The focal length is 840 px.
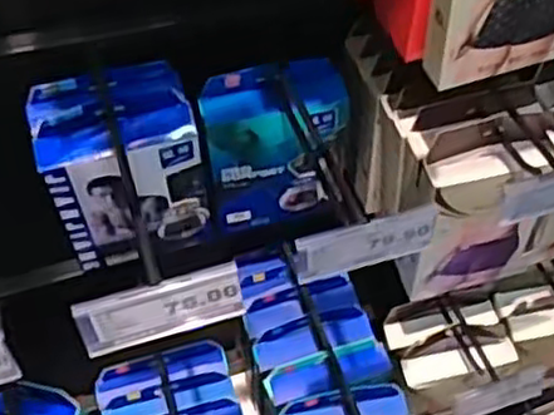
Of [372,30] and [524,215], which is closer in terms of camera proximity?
[524,215]

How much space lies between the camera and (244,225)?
877mm

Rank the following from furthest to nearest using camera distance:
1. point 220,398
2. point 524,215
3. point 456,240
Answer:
point 220,398 → point 456,240 → point 524,215

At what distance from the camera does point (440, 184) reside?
678 mm

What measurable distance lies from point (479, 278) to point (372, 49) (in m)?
0.24

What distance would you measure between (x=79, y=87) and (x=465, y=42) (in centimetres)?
33.9

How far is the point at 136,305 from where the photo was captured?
54.1 centimetres

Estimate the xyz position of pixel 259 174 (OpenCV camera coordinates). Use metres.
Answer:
(-0.015, -0.031, 0.806)

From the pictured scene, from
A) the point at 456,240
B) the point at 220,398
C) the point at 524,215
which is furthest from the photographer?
the point at 220,398

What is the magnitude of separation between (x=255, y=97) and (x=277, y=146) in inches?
1.92

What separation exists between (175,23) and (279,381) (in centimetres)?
37.0

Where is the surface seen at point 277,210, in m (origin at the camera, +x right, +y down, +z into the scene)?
(0.002, 0.002, 0.870)

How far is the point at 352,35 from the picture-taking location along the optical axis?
78.5 cm

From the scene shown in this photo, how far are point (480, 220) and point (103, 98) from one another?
1.083ft

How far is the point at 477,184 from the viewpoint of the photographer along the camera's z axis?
687mm

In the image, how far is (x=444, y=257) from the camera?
0.75m

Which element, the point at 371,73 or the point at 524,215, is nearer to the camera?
the point at 524,215

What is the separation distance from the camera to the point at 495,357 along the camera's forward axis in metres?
0.90

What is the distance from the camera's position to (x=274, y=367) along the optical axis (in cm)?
89.5

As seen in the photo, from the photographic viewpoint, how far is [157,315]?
0.55 m

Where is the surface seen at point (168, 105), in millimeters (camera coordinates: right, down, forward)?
(-90, -87, 741)

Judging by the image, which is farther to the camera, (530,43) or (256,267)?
(256,267)

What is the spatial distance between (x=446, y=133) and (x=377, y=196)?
0.17 m
